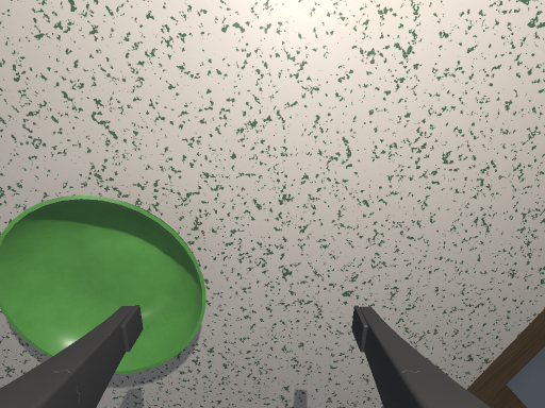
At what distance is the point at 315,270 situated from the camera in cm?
27.1

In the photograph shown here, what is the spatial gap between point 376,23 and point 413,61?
41 millimetres

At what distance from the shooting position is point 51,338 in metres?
0.248

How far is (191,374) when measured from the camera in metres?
0.304

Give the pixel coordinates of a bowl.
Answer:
(98, 274)

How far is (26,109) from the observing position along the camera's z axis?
0.715 feet

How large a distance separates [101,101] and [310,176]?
178mm

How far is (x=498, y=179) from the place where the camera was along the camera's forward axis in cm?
24.9

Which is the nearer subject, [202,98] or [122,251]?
[202,98]

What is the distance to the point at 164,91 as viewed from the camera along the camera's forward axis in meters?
0.218

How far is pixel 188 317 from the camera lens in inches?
9.99

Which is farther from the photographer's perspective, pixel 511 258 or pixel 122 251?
pixel 511 258

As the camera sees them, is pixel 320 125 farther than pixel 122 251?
No

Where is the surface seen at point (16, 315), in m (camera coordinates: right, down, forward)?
(-0.215, 0.094, 0.234)

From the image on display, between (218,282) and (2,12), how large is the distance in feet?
0.869

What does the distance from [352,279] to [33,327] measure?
291mm

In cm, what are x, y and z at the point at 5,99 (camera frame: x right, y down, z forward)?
(-20.6, -8.1, 21.5)

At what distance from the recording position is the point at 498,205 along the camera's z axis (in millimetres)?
257
